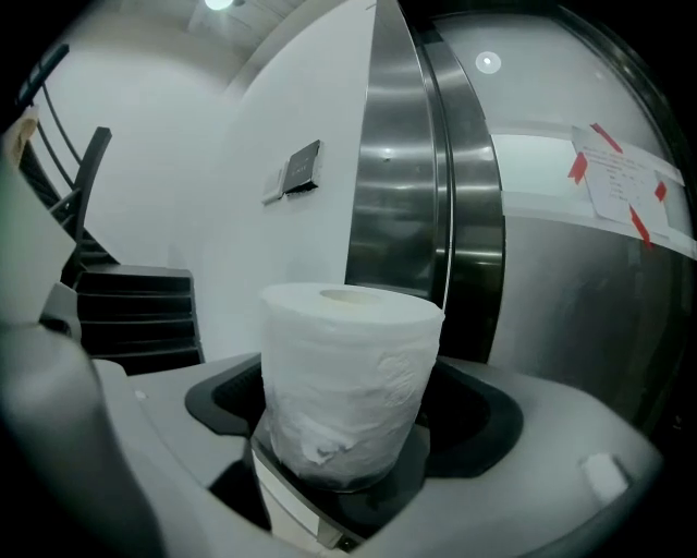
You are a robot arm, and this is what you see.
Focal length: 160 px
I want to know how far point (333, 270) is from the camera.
I'd say 22.5 cm.
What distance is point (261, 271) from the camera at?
Close to 34.6 cm.
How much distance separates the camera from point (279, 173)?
Approximately 31.6 cm.
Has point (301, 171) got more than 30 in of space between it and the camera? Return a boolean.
false
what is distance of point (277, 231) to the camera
It's about 31.7 cm away.
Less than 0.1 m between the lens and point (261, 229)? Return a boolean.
false
